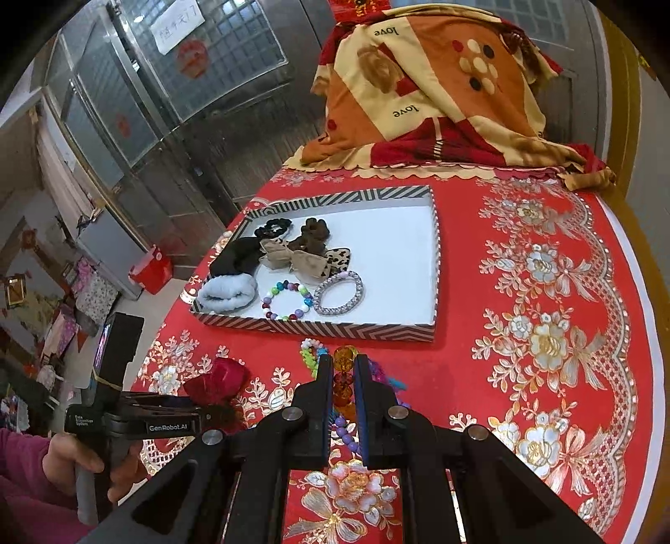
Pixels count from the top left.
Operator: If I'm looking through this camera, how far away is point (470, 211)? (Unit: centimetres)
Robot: The depth is 33.0 cm.
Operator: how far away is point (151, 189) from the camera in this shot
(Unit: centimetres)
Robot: Somewhere near 129.3 cm.
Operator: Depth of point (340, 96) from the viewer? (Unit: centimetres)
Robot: It's 47.3 cm away.
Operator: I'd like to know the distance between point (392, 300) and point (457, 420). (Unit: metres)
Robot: I get 0.144 m.
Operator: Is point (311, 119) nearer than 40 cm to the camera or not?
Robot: No
